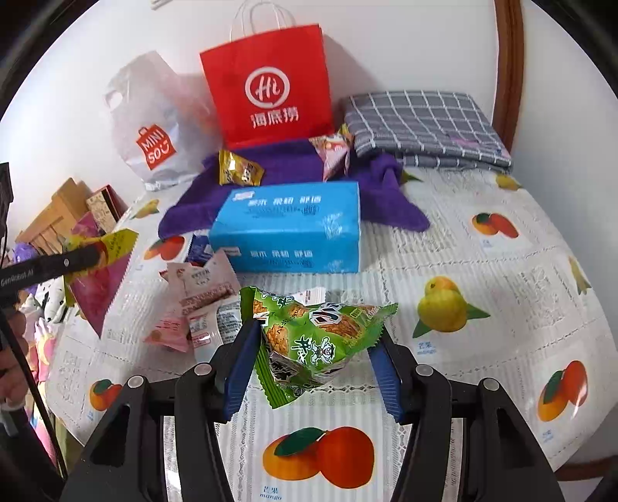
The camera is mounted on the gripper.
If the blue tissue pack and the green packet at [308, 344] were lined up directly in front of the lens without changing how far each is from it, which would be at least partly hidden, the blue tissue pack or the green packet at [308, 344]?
The blue tissue pack.
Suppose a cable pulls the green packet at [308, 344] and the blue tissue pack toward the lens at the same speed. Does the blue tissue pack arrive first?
No.
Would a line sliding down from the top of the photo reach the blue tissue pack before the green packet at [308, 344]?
Yes.
